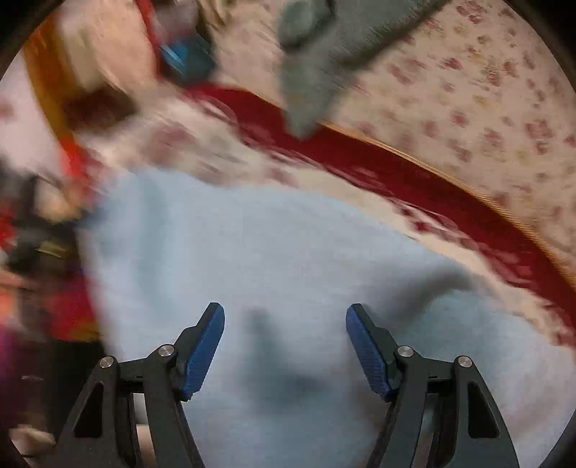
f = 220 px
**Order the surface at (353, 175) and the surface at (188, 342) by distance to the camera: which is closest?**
The surface at (188, 342).

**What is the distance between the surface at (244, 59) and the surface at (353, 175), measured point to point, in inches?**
20.3 in.

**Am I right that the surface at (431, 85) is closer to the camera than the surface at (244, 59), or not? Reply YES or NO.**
YES.

